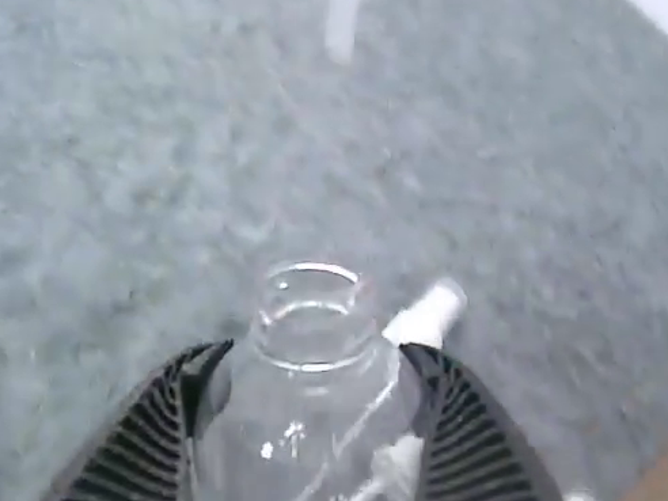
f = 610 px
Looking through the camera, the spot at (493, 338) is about 26.3 cm away.
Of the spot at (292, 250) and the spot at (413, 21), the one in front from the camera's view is the spot at (292, 250).
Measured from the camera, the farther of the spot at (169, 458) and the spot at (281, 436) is the spot at (281, 436).
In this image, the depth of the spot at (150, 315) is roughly 23.4 cm.
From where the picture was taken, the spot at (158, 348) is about 22.9 cm away.
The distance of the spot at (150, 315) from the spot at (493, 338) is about 14.2 cm.
